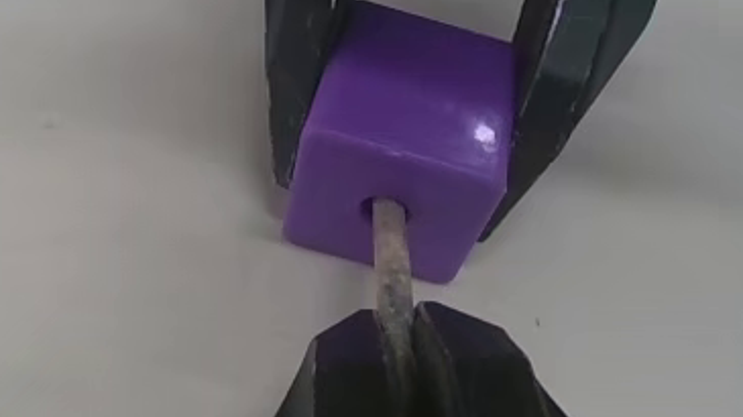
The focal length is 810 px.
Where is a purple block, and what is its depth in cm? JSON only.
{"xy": [412, 116], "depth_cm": 11.9}
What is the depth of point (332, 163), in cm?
11.9
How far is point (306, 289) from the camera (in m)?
0.13
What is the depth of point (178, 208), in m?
0.14
